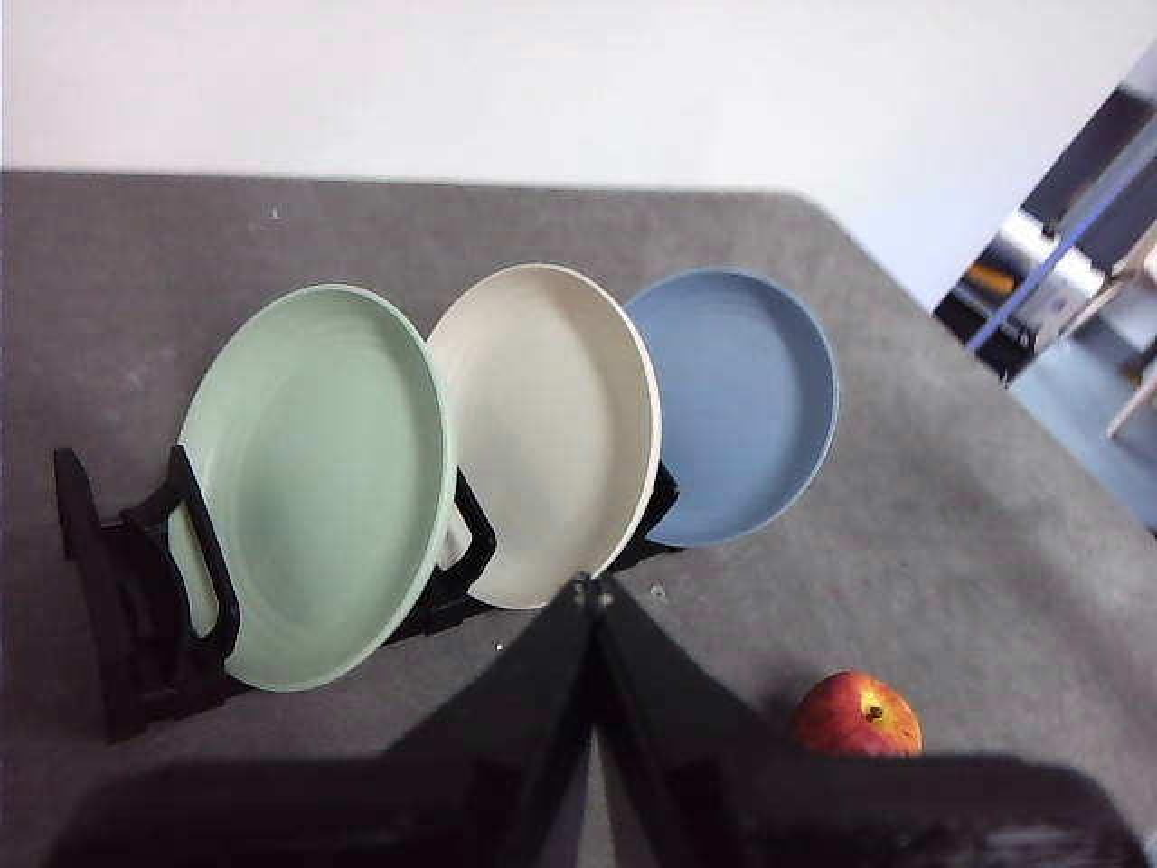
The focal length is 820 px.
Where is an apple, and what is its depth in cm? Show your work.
Position in the image: (859, 718)
Edge pixels: (794, 713), (915, 713)
Size in pixels = 915 − 794 = 121 px
Real size ≈ 7.2 cm
Distance from the camera = focal length × real size ÷ size in pixels = 820 × 7.2 ÷ 121 = 48.8 cm
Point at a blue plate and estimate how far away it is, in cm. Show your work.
Position in the image: (733, 404)
Edge pixels: (724, 270), (751, 533)
Size in pixels = √((751 − 724)² + (533 − 270)²) = 264 px
Real size ≈ 18.2 cm
Distance from the camera = focal length × real size ÷ size in pixels = 820 × 18.2 ÷ 264 = 56.5 cm
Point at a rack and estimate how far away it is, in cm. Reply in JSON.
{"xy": [127, 599], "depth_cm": 41.7}
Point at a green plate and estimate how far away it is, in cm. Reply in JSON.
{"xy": [317, 478], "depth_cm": 41.6}
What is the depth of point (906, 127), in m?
1.101
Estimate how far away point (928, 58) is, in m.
1.011
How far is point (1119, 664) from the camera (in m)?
0.714
